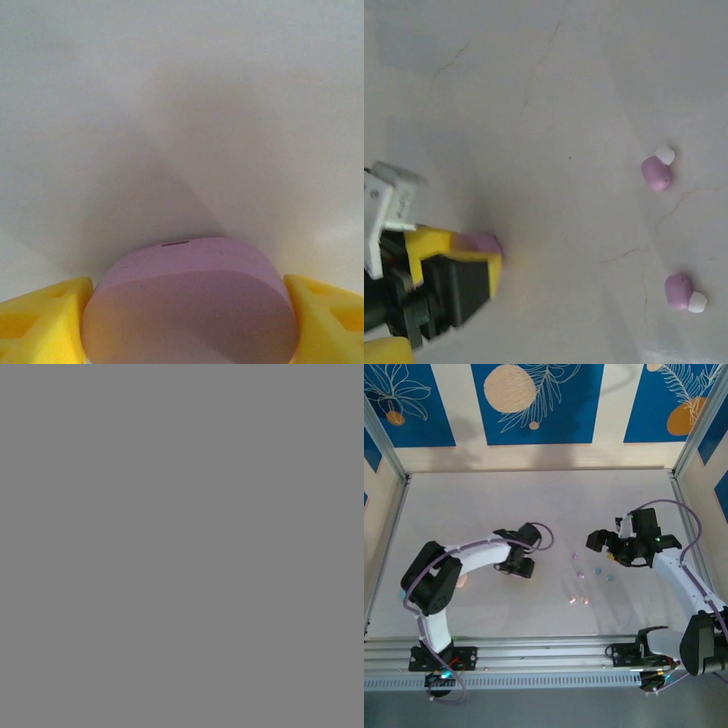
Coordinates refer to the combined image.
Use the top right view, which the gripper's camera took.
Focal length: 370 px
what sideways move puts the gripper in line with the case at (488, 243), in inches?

About 3.9in left.

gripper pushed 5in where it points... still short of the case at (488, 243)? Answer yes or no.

Yes.

